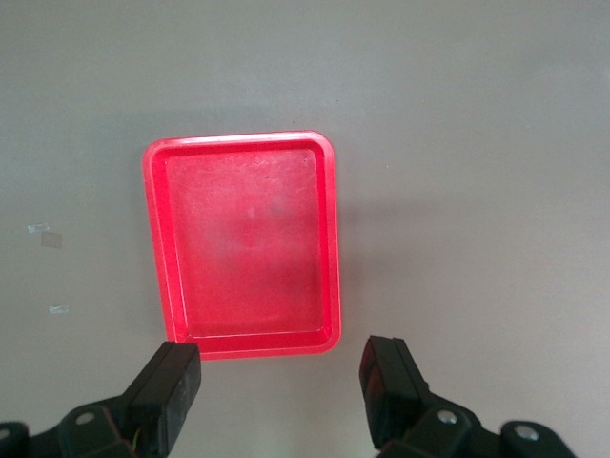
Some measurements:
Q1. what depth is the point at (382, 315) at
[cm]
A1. 59.1 centimetres

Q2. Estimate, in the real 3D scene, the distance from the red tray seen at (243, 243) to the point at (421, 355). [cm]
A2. 34.5 centimetres

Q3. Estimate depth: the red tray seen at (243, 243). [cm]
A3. 56.0 centimetres

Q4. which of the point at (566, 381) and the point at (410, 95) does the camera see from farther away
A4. The point at (566, 381)

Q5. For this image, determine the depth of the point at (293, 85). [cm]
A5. 51.5 centimetres

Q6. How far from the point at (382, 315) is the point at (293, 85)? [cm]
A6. 37.5 centimetres

